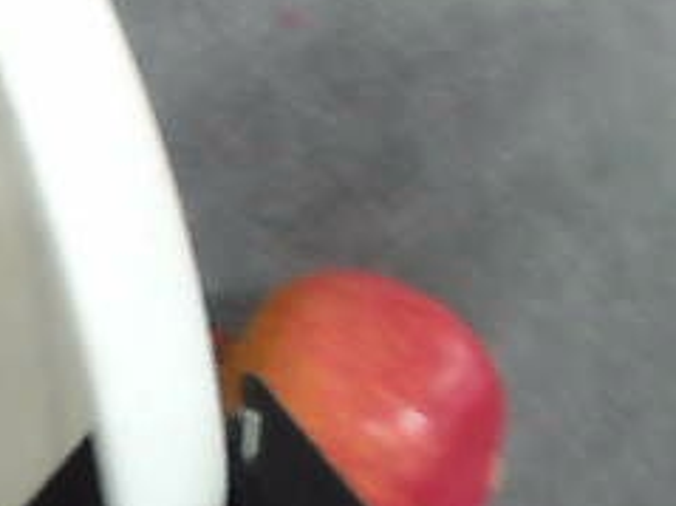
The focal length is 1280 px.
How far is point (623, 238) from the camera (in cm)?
47.3
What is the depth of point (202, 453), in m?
0.090
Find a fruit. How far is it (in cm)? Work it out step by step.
Location: (386, 374)
Edges: (269, 301), (495, 485)
Size in the image = sqrt((495 - 269)**2 + (485 - 301)**2) = 291 px
Physical size ~ 7.8 cm
Depth = focal length * physical size / size in the image = 1280 * 7.8 / 291 = 34.3 cm
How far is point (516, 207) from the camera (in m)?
0.467
